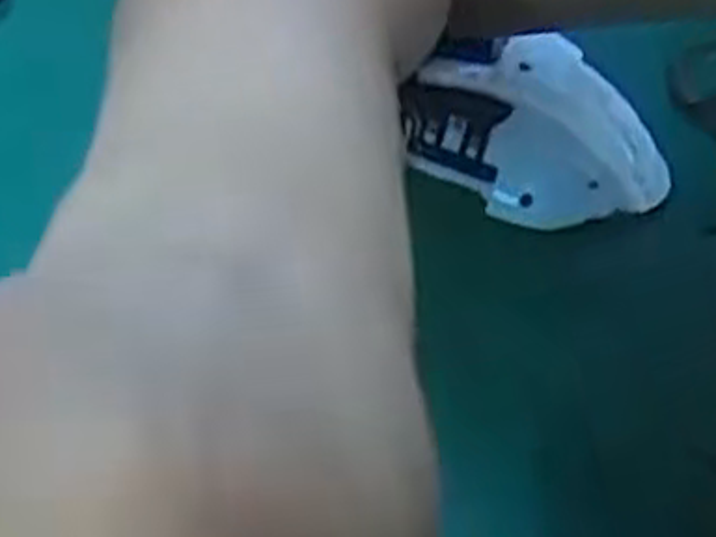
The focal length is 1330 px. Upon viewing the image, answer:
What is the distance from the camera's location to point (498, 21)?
34.0cm

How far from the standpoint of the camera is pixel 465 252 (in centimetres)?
38.3

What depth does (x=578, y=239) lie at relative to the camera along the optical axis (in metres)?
0.388

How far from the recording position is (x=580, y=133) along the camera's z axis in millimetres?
384

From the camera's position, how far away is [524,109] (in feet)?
1.238

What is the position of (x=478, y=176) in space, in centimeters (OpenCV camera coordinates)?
(3.5, -2.7, 39.2)

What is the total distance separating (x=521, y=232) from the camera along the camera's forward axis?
0.387m

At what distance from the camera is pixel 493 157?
0.383 m

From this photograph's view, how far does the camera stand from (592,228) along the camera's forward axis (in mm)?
392

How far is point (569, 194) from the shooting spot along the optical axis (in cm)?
38.9

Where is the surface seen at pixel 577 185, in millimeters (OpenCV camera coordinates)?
(62, -24, 388)
